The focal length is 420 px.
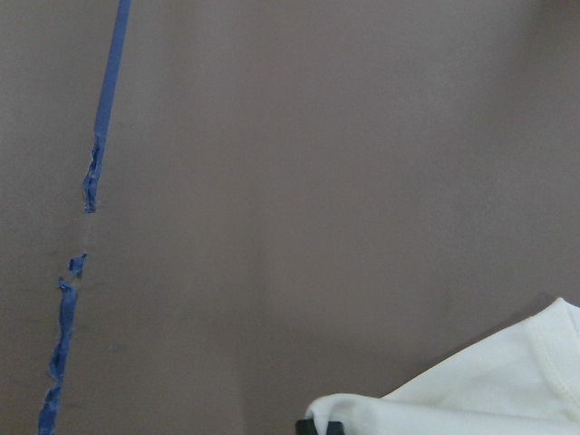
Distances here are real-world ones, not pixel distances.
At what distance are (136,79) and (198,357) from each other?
20.2cm

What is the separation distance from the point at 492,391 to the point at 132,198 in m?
0.242

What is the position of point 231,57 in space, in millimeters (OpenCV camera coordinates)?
(-44, -121, 313)

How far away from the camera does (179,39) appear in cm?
31.9

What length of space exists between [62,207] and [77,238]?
26 mm

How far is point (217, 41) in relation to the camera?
0.318m

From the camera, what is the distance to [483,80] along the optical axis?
304 millimetres

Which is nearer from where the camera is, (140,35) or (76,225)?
(76,225)

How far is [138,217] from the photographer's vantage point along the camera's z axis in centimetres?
27.0

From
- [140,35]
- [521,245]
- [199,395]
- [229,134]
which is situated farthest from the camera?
[140,35]

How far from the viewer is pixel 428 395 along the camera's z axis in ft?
0.747

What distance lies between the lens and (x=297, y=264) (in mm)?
258

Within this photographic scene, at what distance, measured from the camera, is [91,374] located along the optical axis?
23.8 centimetres

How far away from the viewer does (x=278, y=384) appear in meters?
0.235

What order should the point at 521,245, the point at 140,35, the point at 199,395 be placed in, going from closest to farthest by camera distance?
1. the point at 199,395
2. the point at 521,245
3. the point at 140,35

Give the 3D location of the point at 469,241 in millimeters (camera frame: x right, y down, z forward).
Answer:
(111, 13, 262)

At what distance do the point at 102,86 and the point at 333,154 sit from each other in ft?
0.573

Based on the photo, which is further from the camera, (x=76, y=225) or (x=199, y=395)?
(x=76, y=225)

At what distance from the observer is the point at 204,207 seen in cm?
27.2

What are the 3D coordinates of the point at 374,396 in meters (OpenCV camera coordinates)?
(0.046, 0.097, 0.232)

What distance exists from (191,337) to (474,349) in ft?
0.527

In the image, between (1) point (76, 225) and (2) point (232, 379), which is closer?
(2) point (232, 379)

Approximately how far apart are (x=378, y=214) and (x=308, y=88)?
0.106 m
